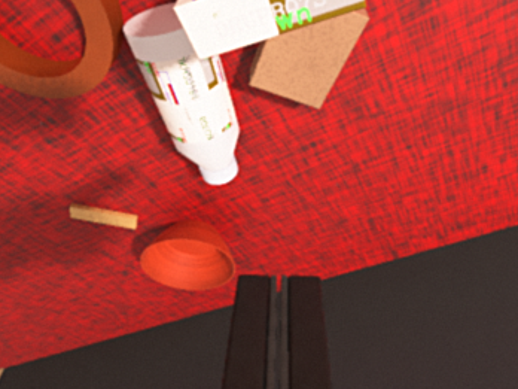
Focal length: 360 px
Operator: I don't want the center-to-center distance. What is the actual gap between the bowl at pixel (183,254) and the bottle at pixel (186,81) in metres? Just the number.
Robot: 0.08
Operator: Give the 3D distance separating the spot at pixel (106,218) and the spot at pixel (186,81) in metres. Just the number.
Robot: 0.23
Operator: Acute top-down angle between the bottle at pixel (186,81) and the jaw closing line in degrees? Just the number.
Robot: 81
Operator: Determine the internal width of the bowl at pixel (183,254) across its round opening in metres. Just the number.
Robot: 0.10
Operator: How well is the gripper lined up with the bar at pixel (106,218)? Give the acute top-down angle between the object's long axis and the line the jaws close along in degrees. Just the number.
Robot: 18
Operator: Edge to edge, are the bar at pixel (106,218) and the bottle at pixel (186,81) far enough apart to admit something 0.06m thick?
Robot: Yes.
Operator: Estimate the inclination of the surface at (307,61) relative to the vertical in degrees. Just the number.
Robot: 90
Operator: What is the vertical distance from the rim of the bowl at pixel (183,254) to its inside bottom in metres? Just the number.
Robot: 0.03
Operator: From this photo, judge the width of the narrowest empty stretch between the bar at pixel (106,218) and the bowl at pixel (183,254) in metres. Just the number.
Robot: 0.03
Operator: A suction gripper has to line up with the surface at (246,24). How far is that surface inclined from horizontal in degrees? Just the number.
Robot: 0
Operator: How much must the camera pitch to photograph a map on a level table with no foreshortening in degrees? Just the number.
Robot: 47
